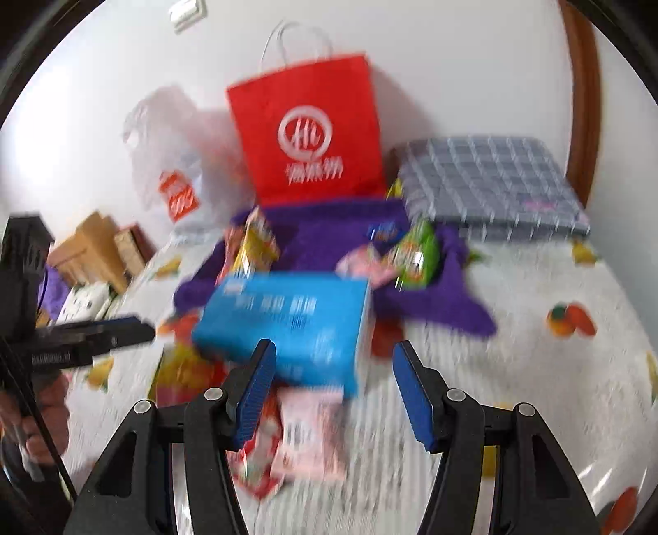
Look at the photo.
**Question:** After a quarter turn counterclockwise, is the light-blue pack below or above the green packet @ (416,255)?
**Answer:** below

**Question:** If image x increased to the left instead, would the x of the green packet @ (416,255) minus the x of the light-blue pack be negative or positive?
**Answer:** negative

